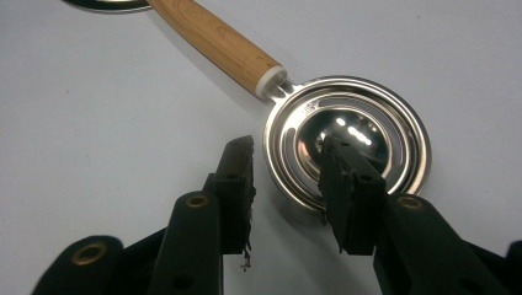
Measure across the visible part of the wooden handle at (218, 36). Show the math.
Physical size ≈ 2.1 cm
Opposite edges: (203, 55), (228, 25)
Apparent size = sqrt((228 - 203)^2 + (55 - 25)^2) = 39 px
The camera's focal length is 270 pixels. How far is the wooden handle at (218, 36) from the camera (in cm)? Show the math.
Distance from the camera = focal length * physical size / apparent size = 270 * 2.1 / 39 = 14.5 cm
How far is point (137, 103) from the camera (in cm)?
15.2
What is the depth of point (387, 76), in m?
0.15
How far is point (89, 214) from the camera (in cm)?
12.7
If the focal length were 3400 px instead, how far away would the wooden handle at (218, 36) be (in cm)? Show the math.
Distance from the camera = focal length * physical size / apparent size = 3400 * 2.1 / 39 = 183.1 cm
